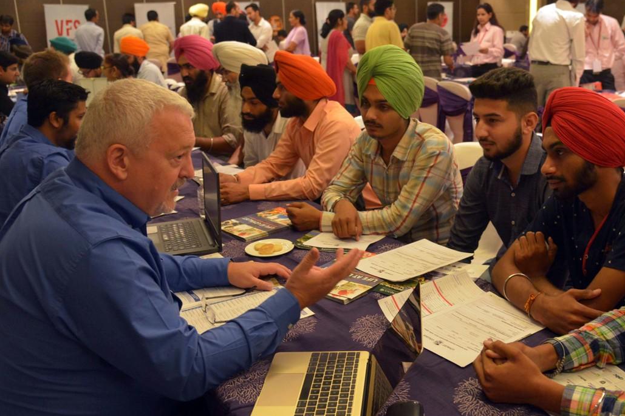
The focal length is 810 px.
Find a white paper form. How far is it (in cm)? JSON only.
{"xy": [475, 328], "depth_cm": 180.3}
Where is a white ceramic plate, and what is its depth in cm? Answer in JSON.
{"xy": [273, 241], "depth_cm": 236.5}
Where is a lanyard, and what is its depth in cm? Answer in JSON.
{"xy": [591, 244], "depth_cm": 199.4}
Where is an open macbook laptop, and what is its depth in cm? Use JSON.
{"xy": [336, 383], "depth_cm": 160.2}
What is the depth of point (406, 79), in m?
2.644
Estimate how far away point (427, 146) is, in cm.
260.5
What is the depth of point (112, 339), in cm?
149.3
